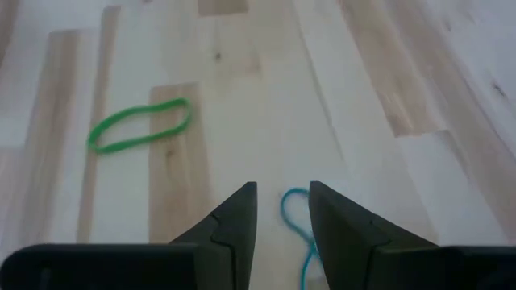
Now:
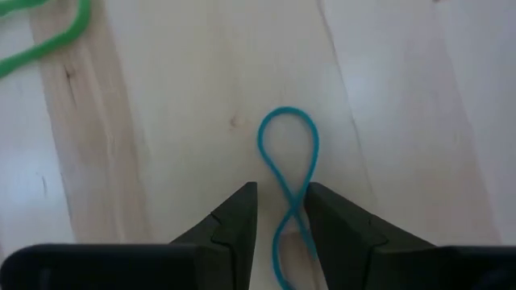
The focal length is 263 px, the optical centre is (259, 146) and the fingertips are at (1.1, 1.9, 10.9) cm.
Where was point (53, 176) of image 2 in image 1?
[142, 220]
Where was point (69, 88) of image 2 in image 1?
[167, 161]
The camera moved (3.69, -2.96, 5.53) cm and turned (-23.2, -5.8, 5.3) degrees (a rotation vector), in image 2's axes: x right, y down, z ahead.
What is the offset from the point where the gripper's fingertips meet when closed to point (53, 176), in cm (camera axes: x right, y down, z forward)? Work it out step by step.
Same point in image 1: (142, 220)
Lens distortion: small
Without the rotation = (142, 220) rotated by (23.2, 5.8, -5.3) degrees = (178, 119)
Shift in x = 178 − 53 = 125 px
Pixels from centre = 178 − 259 = -81 px
Depth = (focal length × move right − pixels from centre × move ahead) / shift = (263 × 3.69 − (-81) × 5.53) / 125 = (970.47 − (-447.93)) / 125 = 1418.4 / 125 = 11.3 cm
Right of the camera = (x − centre x) × depth / focal length = (53 − 259) × 11.3 / 263 = -8.9 cm
Down from the camera = (y − centre y) × depth / focal length = (176 − 146) × 11.3 / 263 = 1.3 cm
Offset = (right, down, depth) − fingertips = (-8.9, 1.3, 11.3) − (1.1, 1.9, 10.9) = (-10.0, -0.6, 0.4) cm
Is that point where the fingertips would close? no
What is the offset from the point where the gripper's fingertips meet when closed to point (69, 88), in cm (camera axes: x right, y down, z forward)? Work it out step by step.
Same point in image 1: (167, 161)
Lens distortion: small
Without the rotation = (167, 161) rotated by (23.2, 5.8, -5.3) degrees = (189, 60)
Shift in x = 189 − 69 = 120 px
Pixels from centre = 189 − 259 = -70 px
Depth = (focal length × move right − pixels from centre × move ahead) / shift = (263 × 3.69 − (-70) × 5.53) / 120 = (970.47 − (-387.1)) / 120 = 1357.57 / 120 = 11.3 cm
Right of the camera = (x − centre x) × depth / focal length = (69 − 259) × 11.3 / 263 = -8.2 cm
Down from the camera = (y − centre y) × depth / focal length = (88 − 146) × 11.3 / 263 = -2.5 cm
Offset = (right, down, depth) − fingertips = (-8.2, -2.5, 11.3) − (1.1, 1.9, 10.9) = (-9.3, -4.4, 0.4) cm
Is that point where the fingertips would close? no
